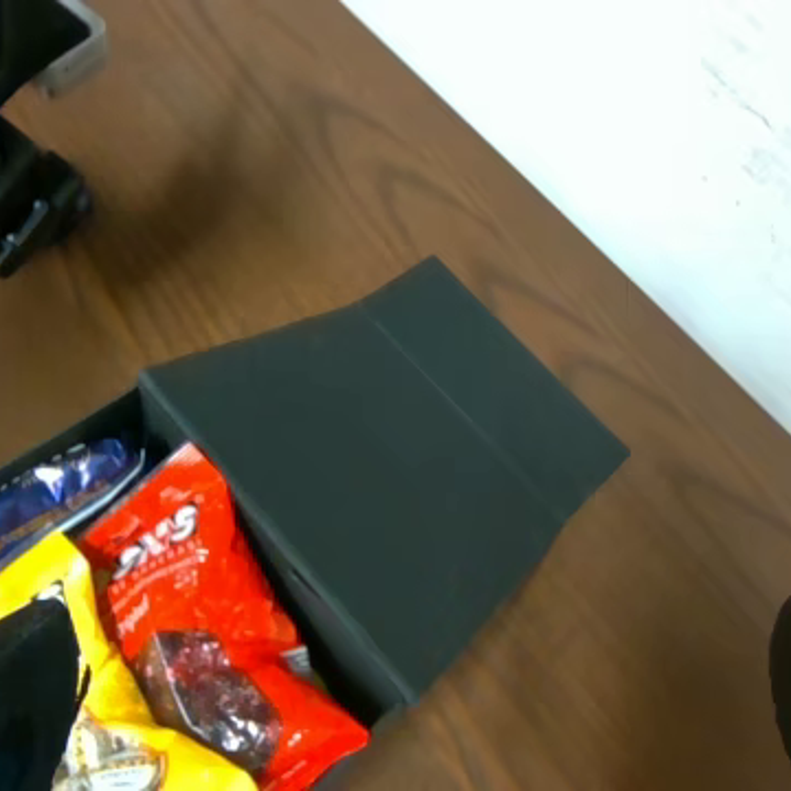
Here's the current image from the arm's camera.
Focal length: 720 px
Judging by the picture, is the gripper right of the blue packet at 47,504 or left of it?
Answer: Right.
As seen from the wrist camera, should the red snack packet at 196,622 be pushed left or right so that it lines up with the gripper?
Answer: Right.
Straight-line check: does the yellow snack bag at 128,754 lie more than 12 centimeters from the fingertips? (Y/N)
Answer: Y.
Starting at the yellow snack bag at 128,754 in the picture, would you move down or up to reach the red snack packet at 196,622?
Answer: Up.
